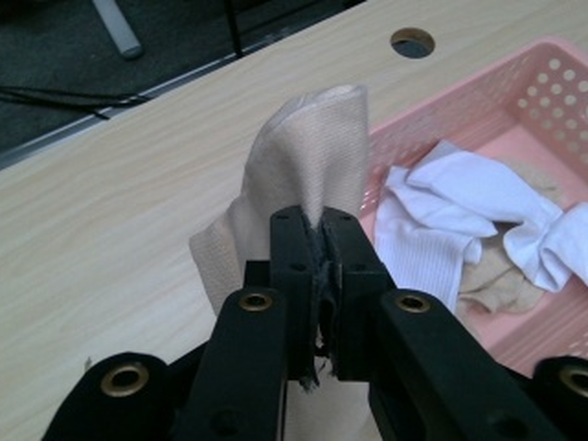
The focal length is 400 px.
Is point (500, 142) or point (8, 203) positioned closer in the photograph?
point (8, 203)

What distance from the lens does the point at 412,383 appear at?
0.061 m

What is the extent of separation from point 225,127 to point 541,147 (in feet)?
1.017

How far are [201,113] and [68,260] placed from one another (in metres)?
0.191

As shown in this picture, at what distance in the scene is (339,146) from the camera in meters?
0.120

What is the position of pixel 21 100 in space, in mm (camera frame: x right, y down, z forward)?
(-851, -375, 1196)

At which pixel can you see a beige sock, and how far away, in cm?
[313, 157], 11.4 cm

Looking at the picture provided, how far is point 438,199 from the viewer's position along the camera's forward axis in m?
0.335

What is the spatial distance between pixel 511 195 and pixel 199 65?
1149 millimetres

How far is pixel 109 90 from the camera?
121.9cm

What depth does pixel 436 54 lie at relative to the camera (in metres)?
0.450

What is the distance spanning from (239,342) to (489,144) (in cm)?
39.9

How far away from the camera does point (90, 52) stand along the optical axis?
1285 millimetres

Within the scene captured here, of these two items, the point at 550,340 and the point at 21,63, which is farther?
the point at 21,63

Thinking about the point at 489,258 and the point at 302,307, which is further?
the point at 489,258

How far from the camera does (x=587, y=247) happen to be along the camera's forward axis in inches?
13.21

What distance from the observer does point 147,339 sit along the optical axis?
12.32 inches

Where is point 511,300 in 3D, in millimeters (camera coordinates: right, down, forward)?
(168, 62, 315)
